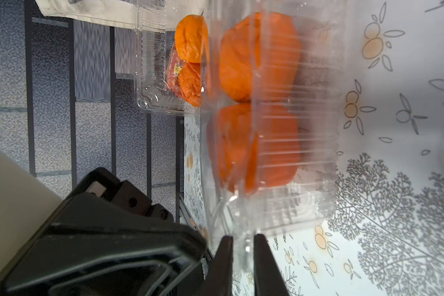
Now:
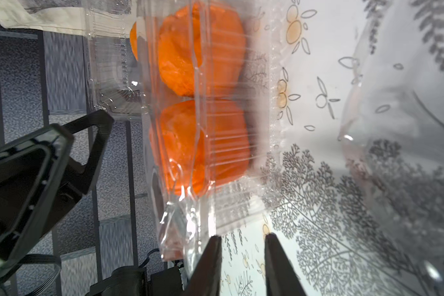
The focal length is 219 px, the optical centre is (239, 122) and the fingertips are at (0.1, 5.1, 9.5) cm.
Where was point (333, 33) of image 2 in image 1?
[424, 55]
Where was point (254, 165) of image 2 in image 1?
[308, 168]
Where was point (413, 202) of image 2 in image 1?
out of view
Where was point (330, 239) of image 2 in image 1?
[403, 243]
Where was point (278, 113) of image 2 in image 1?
[345, 122]
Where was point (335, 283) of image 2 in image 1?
[406, 284]
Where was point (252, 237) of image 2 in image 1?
[300, 235]
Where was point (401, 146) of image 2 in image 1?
out of view
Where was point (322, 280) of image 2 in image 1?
[389, 280]
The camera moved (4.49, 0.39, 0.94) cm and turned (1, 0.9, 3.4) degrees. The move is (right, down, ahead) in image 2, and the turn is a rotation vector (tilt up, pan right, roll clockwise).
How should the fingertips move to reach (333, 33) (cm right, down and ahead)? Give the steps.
In image 1: (424, 55)
Lens distortion: small
With the camera's turn undone = (424, 55) rotated by (-1, -0.9, -3.4) degrees = (413, 49)
Disparity in x = 413 − 333 = 80 px
Pixels from centre = 413 − 239 = 174 px
Depth = (focal length × move right − pixels from centre × move ahead) / disparity = (219 × 4.49 − 174 × 0.94) / 80 = (983.31 − 163.56) / 80 = 819.75 / 80 = 10.2 cm
Right of the camera ≈ 4.4 cm
Down from the camera ≈ -3.9 cm
Offset = (right, down, depth) − fingertips = (4.4, -3.9, 10.2) − (0.1, 5.1, 9.5) = (4.3, -9.0, 0.7) cm
Is that point where the fingertips would close? no
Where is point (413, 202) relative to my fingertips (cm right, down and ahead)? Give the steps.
In image 1: out of view, so can't triangulate
Estimated depth ≈ 7.5 cm
Right of the camera ≈ 6.0 cm
Down from the camera ≈ 2.6 cm
Offset = (right, down, depth) − fingertips = (6.0, 2.6, 7.5) − (0.1, 5.1, 9.5) = (5.9, -2.5, -2.0) cm
Is that point where the fingertips would close? no
